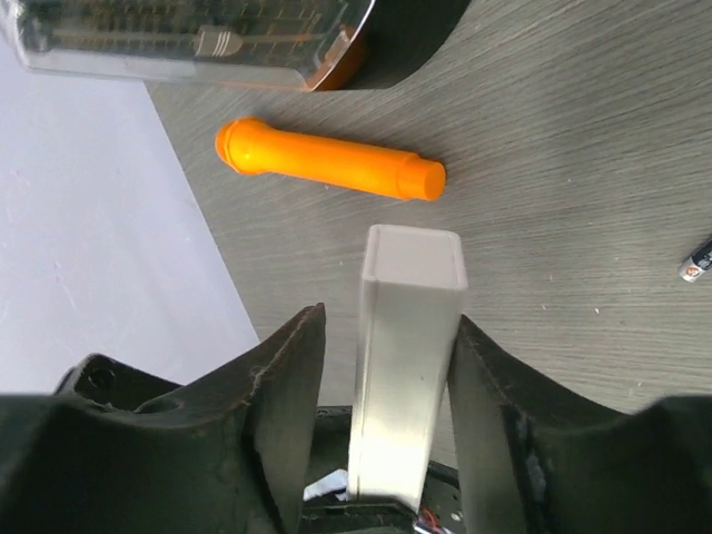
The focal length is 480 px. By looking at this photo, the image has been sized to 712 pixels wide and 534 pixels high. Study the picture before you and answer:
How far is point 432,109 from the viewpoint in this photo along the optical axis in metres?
0.301

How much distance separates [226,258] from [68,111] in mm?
261

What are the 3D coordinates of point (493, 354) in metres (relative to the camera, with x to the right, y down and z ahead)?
(0.030, 0.019, 0.104)

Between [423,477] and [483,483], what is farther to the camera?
[423,477]

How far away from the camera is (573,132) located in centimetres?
23.9

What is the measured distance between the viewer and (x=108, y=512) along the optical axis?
0.048 metres

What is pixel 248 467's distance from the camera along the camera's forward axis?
7.8cm

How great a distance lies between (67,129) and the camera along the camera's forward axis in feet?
2.038

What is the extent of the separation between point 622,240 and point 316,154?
0.216 metres

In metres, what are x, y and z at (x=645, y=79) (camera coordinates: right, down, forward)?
(0.129, -0.084, 0.204)

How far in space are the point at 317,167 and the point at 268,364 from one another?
0.277m

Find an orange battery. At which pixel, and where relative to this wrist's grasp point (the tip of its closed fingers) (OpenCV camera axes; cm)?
(330, 161), offset (-2.6, -9.3, 19.9)

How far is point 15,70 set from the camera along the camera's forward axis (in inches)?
23.31

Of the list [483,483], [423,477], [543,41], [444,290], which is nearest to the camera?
[483,483]

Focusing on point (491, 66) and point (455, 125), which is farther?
point (455, 125)

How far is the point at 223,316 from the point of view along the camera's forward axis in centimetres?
73.5

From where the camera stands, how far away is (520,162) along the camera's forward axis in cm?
26.9

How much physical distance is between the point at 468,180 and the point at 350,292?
0.627ft
